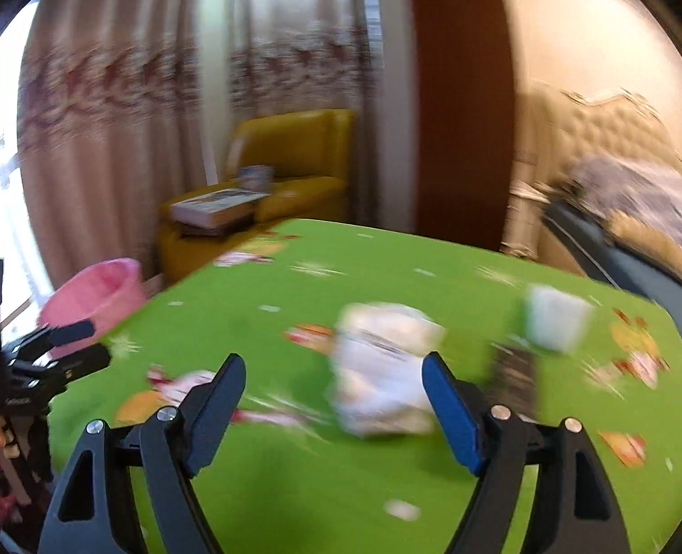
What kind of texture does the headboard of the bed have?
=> Tufted, with a padded look
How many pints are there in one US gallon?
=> 8 pints
Tell which is farther away: the point at <417, 255> or the cup at <556, 319>.
=> the point at <417, 255>
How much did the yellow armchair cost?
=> Can't tell from the photo
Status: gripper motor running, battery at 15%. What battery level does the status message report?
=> 15%
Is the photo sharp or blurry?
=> It is blurry, including the items on the green table.
